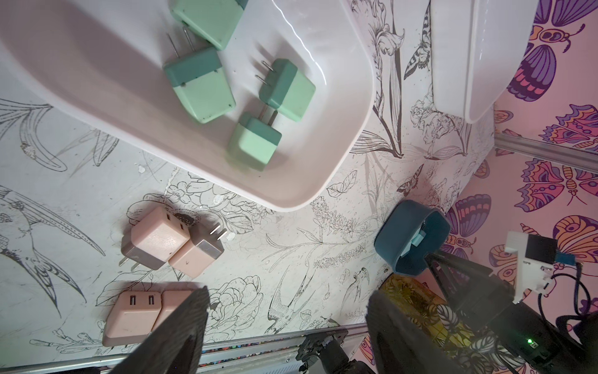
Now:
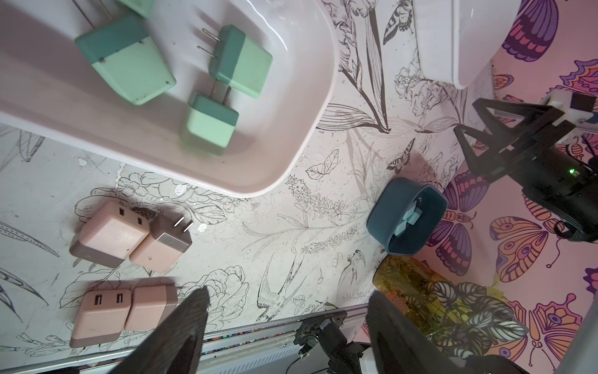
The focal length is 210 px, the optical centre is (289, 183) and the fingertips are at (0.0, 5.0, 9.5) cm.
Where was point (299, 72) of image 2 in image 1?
[334, 100]
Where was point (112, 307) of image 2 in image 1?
[145, 308]
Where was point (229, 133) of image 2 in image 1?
[271, 151]
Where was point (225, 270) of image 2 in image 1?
[244, 279]
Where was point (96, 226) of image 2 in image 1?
[147, 229]
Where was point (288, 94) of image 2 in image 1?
[322, 119]
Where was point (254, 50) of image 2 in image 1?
[303, 80]
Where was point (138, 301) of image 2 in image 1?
[167, 304]
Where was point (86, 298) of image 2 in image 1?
[121, 297]
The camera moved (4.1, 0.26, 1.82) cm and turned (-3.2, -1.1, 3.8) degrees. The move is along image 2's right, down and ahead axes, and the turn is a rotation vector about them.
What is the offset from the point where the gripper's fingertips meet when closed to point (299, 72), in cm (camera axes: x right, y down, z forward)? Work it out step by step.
Match in image 1: (334, 100)
Lens distortion: small
Without the rotation = (334, 100) rotated by (3.2, 1.1, -3.8) degrees = (333, 83)
Disparity in x = 333 − 299 = 34 px
Pixels from centre = 333 − 289 = 44 px
Depth = (focal length × move right − pixels from centre × move ahead) / disparity = (210 × 4.1 − 44 × 1.82) / 34 = (861 − 80.08) / 34 = 780.92 / 34 = 23.0 cm
Right of the camera ≈ 1.1 cm
Down from the camera ≈ -11.5 cm
From the fingertips = (right, down, depth) − fingertips = (1.1, -11.5, 23.0) − (0.0, 5.0, 9.5) = (1.1, -16.5, 13.5) cm
Between the fingers? no
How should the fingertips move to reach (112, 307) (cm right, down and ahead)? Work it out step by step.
Match in image 1: (145, 308)
Lens distortion: small
Without the rotation = (145, 308) rotated by (3.2, 1.1, -3.8) degrees = (163, 300)
Disparity in x = 163 − 112 = 51 px
Pixels from centre = 163 − 289 = -126 px
Depth = (focal length × move right − pixels from centre × move ahead) / disparity = (210 × 4.1 − (-126) × 1.82) / 51 = (861 − (-229.32)) / 51 = 1090.32 / 51 = 21.4 cm
Right of the camera ≈ -18.0 cm
Down from the camera ≈ 11.8 cm
From the fingertips = (right, down, depth) − fingertips = (-18.0, 11.8, 21.4) − (0.0, 5.0, 9.5) = (-18.0, 6.8, 11.9) cm
Between the fingers? no
